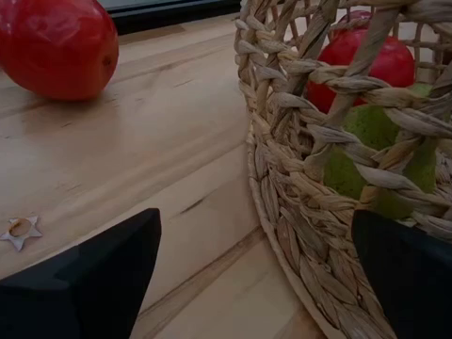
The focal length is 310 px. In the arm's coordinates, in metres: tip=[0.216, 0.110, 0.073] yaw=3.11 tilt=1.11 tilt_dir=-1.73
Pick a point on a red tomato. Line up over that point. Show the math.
Red tomato: pixel (51, 36)
Going straight down, the gripper lands at: (214, 308)
Error right in the image ≈ -0.130 m
Error up in the image ≈ 0.141 m
Image right, in the arm's axes = (cos(yaw), sin(yaw)) = (cos(3.11), sin(3.11)) = (-1.000, 0.032)
Image up, in the arm's axes = (-sin(yaw), cos(yaw)) = (-0.032, -1.000)
Move = error right × image right + error up × image up = -0.130 × (-1.000, 0.032) + 0.141 × (-0.032, -1.000) = (0.125, -0.145) m
Target = tip + move = (0.216, 0.110) + (0.125, -0.145) = (0.341, -0.035) m
Distance to move = √(0.125² + (-0.145)²) = 0.191 m
Lined up before the move (within 0.02 m)? 0.191 ≥ 0.02, so no
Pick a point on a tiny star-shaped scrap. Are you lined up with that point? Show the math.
Tiny star-shaped scrap: pixel (32, 234)
Going straight down, the gripper lands at: (214, 308)
Error right in the image ≈ -0.110 m
Error up in the image ≈ 0.034 m
Image right, in the arm's axes = (cos(yaw), sin(yaw)) = (cos(3.11), sin(3.11)) = (-1.000, 0.032)
Image up, in the arm's axes = (-sin(yaw), cos(yaw)) = (-0.032, -1.000)
Move = error right × image right + error up × image up = -0.110 × (-1.000, 0.032) + 0.034 × (-0.032, -1.000) = (0.109, -0.038) m
Target = tip + move = (0.216, 0.110) + (0.109, -0.038) = (0.325, 0.072) m
Distance to move = √(0.109² + (-0.038)²) = 0.115 m
Lined up (within 0.02 m)? 0.115 ≥ 0.02, so no
